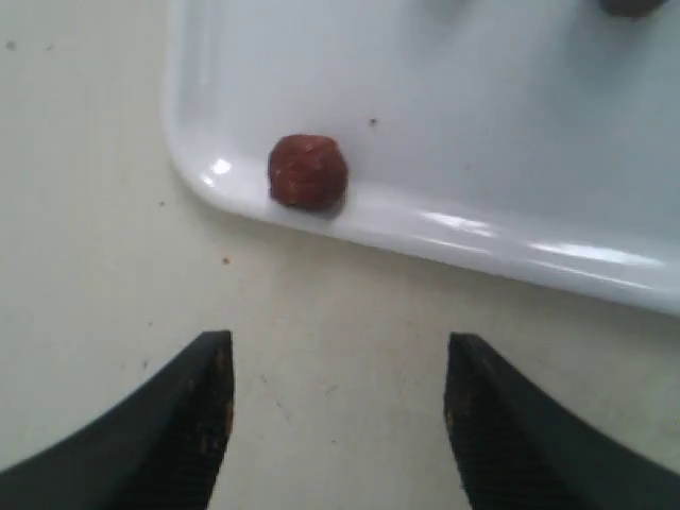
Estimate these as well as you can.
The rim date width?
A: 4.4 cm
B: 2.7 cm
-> B
